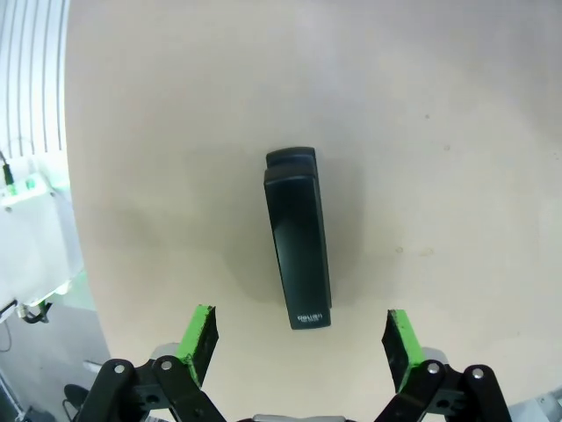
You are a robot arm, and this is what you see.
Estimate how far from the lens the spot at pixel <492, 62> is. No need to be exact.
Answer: 18 centimeters.
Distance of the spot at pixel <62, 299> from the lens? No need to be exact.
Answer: 41 centimeters.
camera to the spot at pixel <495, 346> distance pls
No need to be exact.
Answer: 25 centimeters.
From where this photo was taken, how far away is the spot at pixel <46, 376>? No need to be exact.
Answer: 177 centimeters.
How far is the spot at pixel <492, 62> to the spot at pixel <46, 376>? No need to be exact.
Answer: 291 centimeters.
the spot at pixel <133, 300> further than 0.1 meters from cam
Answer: Yes.
